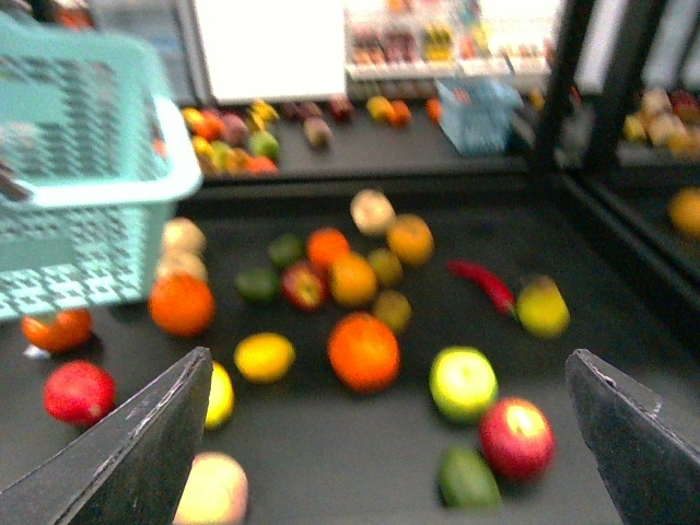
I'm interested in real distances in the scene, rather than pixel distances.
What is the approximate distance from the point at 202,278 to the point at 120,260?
12.53 inches

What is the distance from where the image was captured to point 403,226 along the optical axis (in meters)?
0.89

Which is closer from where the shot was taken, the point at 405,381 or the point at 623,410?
the point at 623,410

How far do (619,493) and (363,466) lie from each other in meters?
0.48

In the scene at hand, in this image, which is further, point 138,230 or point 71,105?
point 71,105

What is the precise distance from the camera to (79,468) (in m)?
0.06

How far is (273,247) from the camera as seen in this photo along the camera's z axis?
0.87m

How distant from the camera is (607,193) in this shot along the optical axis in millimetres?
1000

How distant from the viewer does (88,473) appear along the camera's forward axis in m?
0.06

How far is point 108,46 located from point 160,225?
0.829 feet

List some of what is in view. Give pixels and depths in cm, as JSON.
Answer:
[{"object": "lemon", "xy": [265, 354], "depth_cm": 61.6}]

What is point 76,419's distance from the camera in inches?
21.39

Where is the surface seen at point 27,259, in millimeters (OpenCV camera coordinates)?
(-312, -8, 418)

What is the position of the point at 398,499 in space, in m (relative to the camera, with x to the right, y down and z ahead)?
(0.055, 0.262, 0.489)

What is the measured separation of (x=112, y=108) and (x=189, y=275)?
27.2 cm

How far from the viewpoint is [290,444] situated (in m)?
0.55

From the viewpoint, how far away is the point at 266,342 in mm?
631

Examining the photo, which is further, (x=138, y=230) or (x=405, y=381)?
(x=405, y=381)
